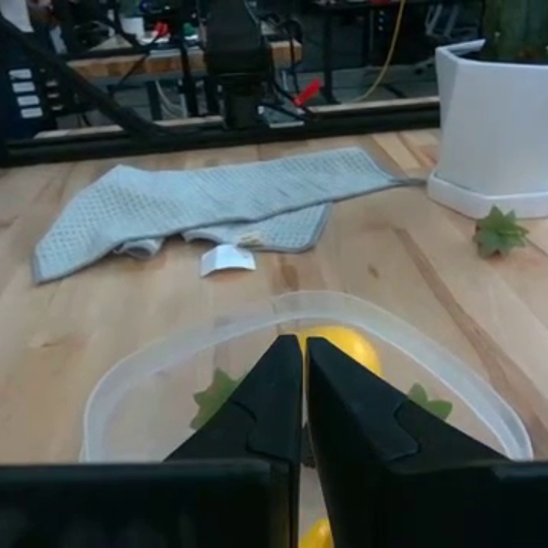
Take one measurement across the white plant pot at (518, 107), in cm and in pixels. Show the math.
True size ≈ 13.0 cm
Edge pixels: (516, 213), (525, 64)
Apparent size = √((525 − 516)² + (213 − 64)²) = 149 px
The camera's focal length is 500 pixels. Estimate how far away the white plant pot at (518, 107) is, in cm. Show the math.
Depth = focal length × true size / apparent size = 500 × 13.0 / 149 = 43.6 cm
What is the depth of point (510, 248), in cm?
41.6
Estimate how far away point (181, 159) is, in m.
0.682
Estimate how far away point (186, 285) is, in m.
0.401
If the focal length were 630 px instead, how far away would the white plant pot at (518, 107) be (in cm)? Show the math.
Depth = focal length × true size / apparent size = 630 × 13.0 / 149 = 55.0 cm
